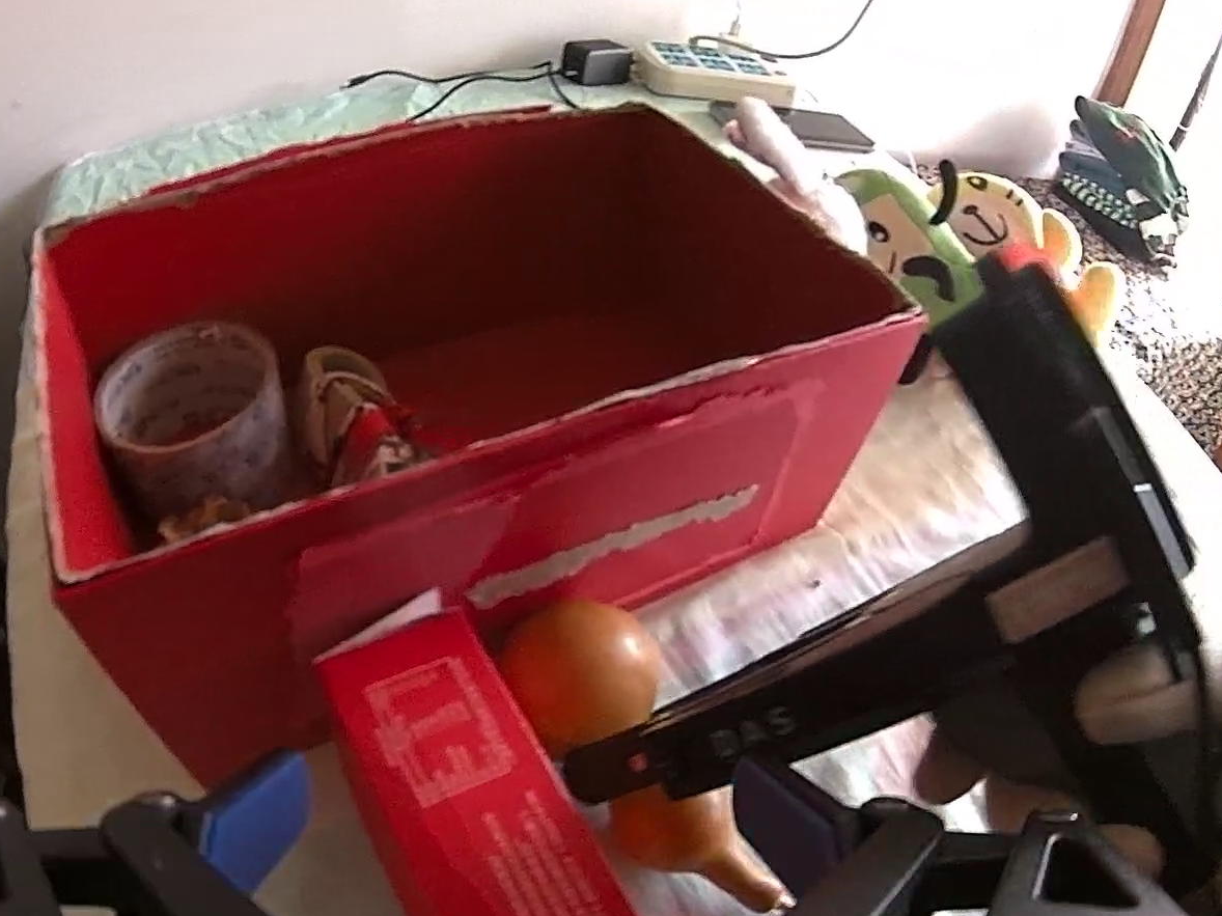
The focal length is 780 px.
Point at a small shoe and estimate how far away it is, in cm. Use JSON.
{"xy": [352, 423], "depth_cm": 30.6}
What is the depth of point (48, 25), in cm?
43.2
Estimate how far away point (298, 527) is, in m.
0.177
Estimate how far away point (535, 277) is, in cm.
39.8
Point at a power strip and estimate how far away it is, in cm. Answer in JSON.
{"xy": [674, 67], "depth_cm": 64.0}
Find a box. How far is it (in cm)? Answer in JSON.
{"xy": [514, 297], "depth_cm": 40.1}
